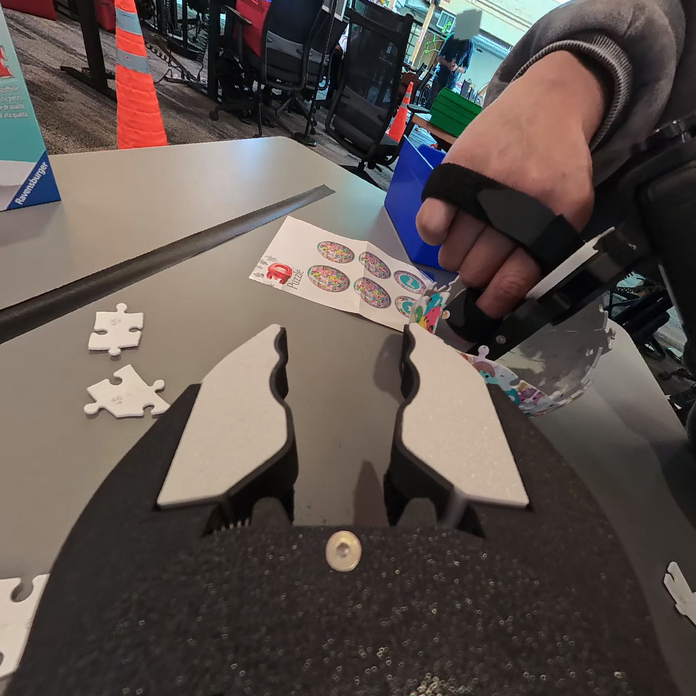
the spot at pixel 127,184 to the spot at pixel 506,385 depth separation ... 4.2 inches
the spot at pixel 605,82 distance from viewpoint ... 6.8 inches
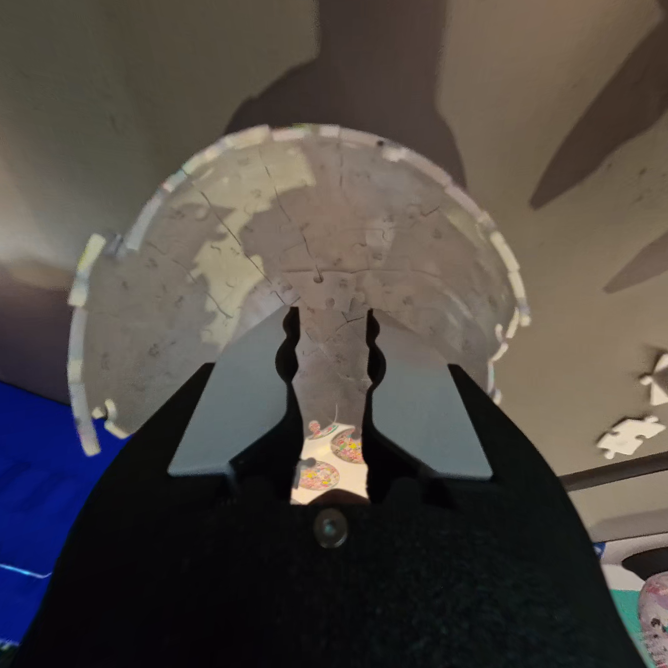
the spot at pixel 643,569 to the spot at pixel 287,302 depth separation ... 2.9 inches
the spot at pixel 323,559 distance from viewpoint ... 1.8 inches
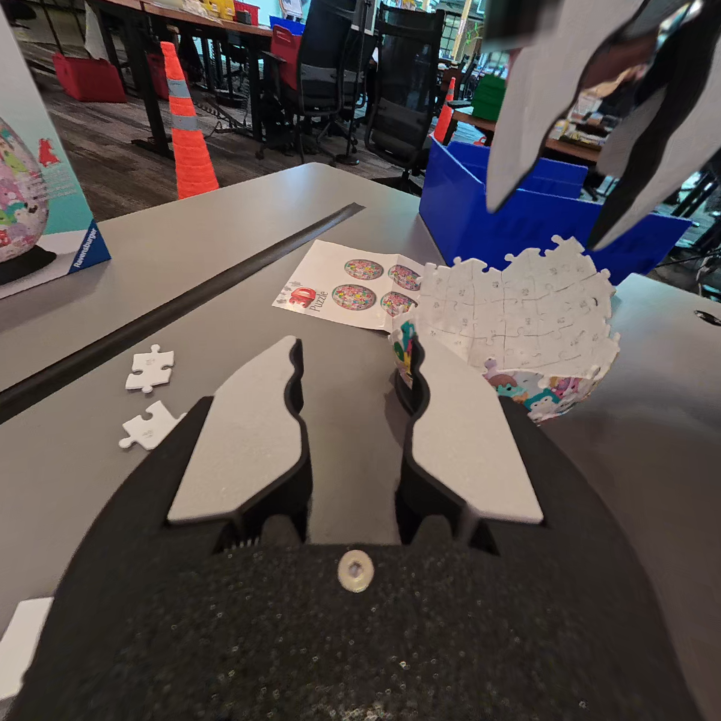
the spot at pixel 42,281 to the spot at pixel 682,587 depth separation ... 2.9 inches
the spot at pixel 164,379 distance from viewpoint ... 8.0 inches
